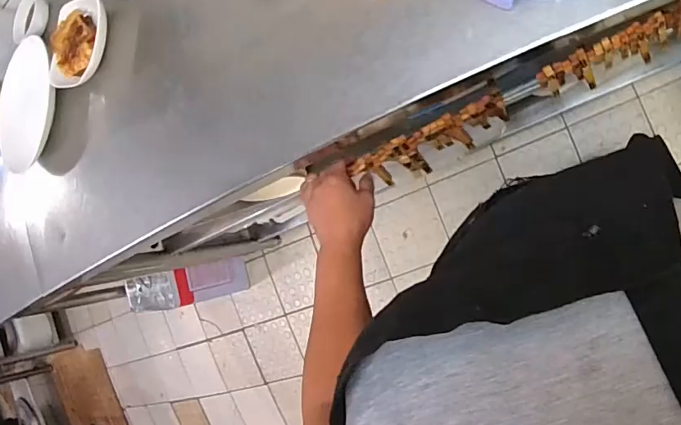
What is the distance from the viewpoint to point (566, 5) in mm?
417

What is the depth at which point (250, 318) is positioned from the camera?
170.5 cm

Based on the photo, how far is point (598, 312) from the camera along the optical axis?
0.208m

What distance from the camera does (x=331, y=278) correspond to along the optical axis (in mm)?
531

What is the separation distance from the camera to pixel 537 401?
0.198m

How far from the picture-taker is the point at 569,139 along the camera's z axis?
1153 millimetres

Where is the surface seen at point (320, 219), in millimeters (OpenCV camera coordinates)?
(-23, 8, 582)

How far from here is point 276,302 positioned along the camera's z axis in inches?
65.47

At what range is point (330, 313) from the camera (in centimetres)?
51.0

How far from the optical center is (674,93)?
1.014 meters
